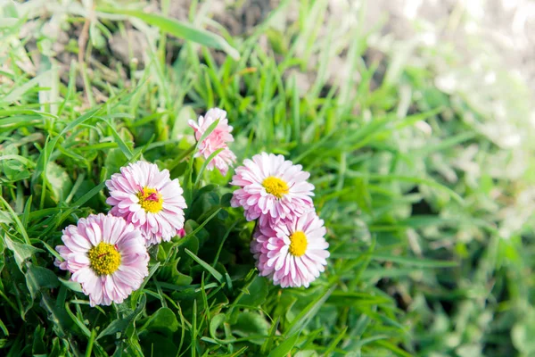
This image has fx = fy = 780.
<question>From the camera's point of view, which is nearer: the yellow pollen disc located at x=104, y=259 or the green leaf located at x=179, y=29?</question>
<answer>The yellow pollen disc.</answer>
<question>How wide is the yellow pollen disc located at x=104, y=259 from the gripper's point of view?</question>
<answer>1.4 cm.</answer>
<question>How wide is the green leaf located at x=179, y=29, so I know how far to open the claw?</question>
<answer>0.9 cm.</answer>
<question>Checking: how far is the pink daisy flower located at x=104, y=258 from my camera right now?</question>
<answer>33.3 cm.</answer>
<question>need width of the pink daisy flower located at x=104, y=258</question>
<answer>3.8 cm.</answer>
